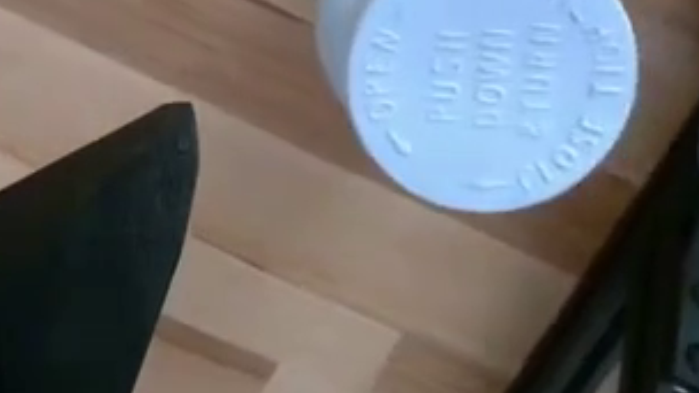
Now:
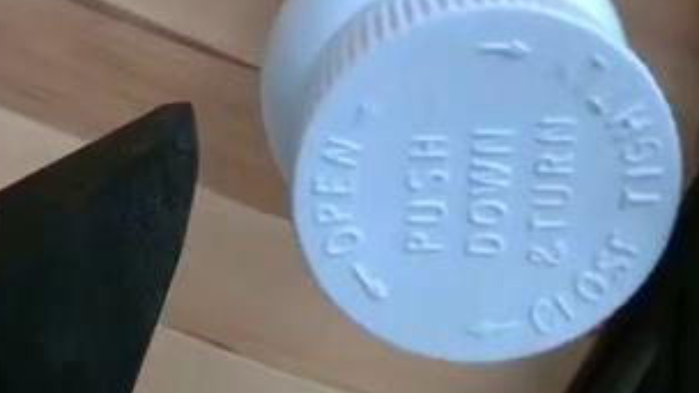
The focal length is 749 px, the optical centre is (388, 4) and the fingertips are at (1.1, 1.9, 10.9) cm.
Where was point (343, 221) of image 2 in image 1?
[382, 94]
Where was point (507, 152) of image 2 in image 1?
[507, 48]
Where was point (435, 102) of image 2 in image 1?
[456, 7]
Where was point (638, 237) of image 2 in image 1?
[602, 120]
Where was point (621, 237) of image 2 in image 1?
[589, 119]
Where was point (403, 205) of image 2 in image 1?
[428, 84]
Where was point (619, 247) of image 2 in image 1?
[588, 126]
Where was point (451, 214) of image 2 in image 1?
[463, 93]
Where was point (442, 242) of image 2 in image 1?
[455, 115]
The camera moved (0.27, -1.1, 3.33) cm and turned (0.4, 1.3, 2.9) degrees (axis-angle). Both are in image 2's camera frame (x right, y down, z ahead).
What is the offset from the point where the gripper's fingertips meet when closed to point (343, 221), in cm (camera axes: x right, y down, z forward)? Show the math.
Same point in image 1: (382, 94)
Lens distortion: small
Corrected for the turn = (382, 94) rotated by (-0.4, -1.3, -2.9) degrees = (370, 100)
Parallax in y = 100 - 221 = -121 px
Pixels from centre = 100 - 4 = 96 px
Depth = (focal length * move down - pixels from centre * move ahead) / parallax = (749 * (-1.1) - 96 * 3.33) / (-121) = (-823.9 - 319.68) / (-121) = -1143.58 / (-121) = 9.5 cm
Right of the camera = (x - centre x) * depth / focal length = (343 - 388) * 9.5 / 749 = -0.6 cm
Down from the camera = (y - centre y) * depth / focal length = (221 - 4) * 9.5 / 749 = 2.8 cm
From the fingertips = (right, down, depth) - fingertips = (-0.6, 2.8, 9.5) - (1.1, 1.9, 10.9) = (-1.7, 0.9, -1.4) cm
Would closing now pinch that exact spot? yes
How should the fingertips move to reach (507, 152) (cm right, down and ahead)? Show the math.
Same point in image 1: (507, 48)
Lens distortion: small
Corrected for the turn = (507, 48) rotated by (-0.4, -1.3, -2.9) degrees = (492, 47)
Parallax in y = 47 - 152 = -105 px
Pixels from centre = 47 - 4 = 43 px
Depth = (focal length * move down - pixels from centre * move ahead) / parallax = (749 * (-1.1) - 43 * 3.33) / (-105) = (-823.9 - 143.19) / (-105) = -967.09 / (-105) = 9.2 cm
Right of the camera = (x - centre x) * depth / focal length = (507 - 388) * 9.2 / 749 = 1.5 cm
Down from the camera = (y - centre y) * depth / focal length = (152 - 4) * 9.2 / 749 = 1.8 cm
From the fingertips = (right, down, depth) - fingertips = (1.5, 1.8, 9.2) - (1.1, 1.9, 10.9) = (0.4, -0.1, -1.7) cm
Would closing now pinch that exact spot? yes
